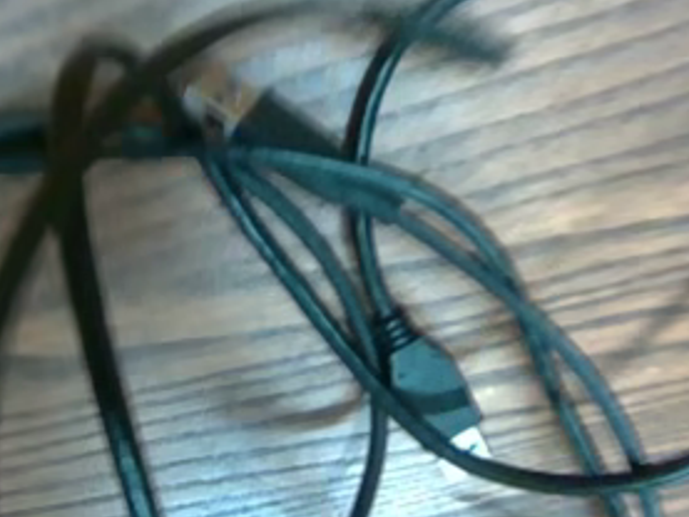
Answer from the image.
the spot at pixel (165, 177) depth (cm): 17
the spot at pixel (545, 210) distance from viewpoint (cm): 19
direct distance the spot at pixel (672, 98)–the spot at pixel (536, 162) (cm): 3
closer to camera (the spot at pixel (536, 162) vs the spot at pixel (70, 8)): spot at pixel (70, 8)
sensor-to-spot at pixel (635, 249) distance (cm): 20
measured depth of the spot at pixel (65, 130) (cm): 17
